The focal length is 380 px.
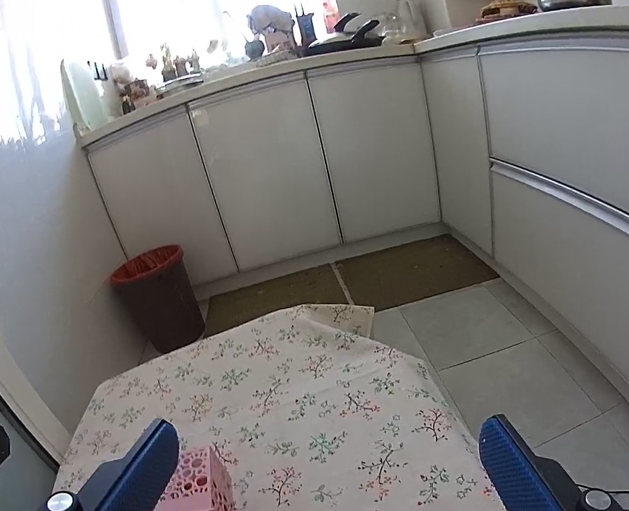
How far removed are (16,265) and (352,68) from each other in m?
1.126

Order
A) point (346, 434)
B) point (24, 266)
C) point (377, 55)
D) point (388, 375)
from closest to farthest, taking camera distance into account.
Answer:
point (346, 434) < point (388, 375) < point (24, 266) < point (377, 55)

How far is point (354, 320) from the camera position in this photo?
736mm

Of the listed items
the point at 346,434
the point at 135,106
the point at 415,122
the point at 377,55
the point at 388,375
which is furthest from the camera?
the point at 135,106

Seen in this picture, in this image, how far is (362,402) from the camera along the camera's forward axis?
472mm

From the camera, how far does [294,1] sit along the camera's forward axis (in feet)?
5.059

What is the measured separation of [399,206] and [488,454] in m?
1.330

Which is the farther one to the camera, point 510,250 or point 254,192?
point 254,192

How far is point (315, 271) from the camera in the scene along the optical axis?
142.3cm

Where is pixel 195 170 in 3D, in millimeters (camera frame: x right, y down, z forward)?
(-402, -299, 1213)

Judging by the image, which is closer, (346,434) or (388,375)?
(346,434)

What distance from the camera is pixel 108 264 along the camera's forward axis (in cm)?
113.4

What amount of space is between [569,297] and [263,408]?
2.314ft

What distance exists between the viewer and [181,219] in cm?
127.2

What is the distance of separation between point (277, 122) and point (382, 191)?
1.465ft

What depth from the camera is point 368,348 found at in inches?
22.67

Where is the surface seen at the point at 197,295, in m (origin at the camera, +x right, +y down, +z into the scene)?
(-0.455, 0.144, 1.409)

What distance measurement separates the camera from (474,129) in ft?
3.183

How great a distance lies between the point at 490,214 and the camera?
1.019 metres

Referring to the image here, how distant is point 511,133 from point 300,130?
67.5 cm

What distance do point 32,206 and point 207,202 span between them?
610mm

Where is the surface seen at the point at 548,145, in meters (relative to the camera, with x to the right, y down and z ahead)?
(0.494, -0.260, 0.675)

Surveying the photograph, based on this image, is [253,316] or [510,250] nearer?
[510,250]
